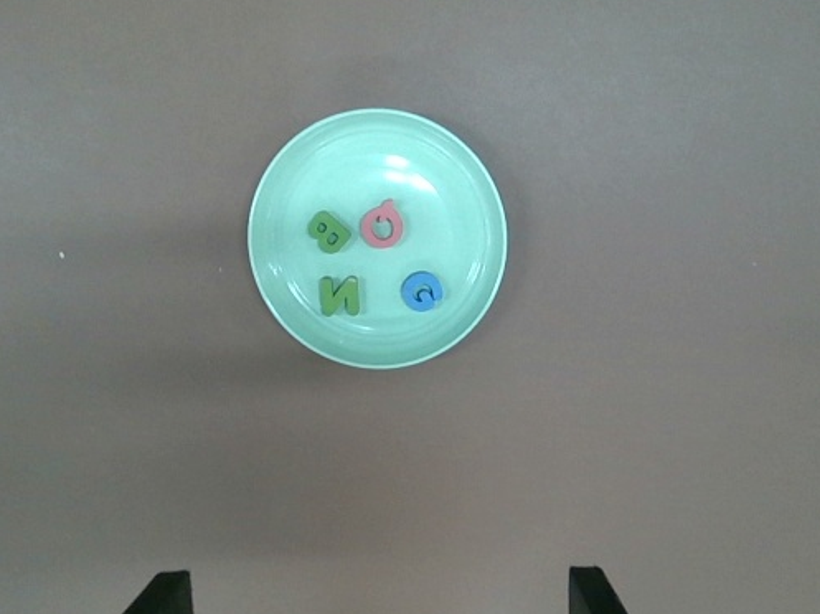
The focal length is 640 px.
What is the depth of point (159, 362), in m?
0.544
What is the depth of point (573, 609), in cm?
14.4
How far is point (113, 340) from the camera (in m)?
0.539
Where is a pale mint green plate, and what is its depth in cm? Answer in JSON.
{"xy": [350, 162], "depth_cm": 49.4}
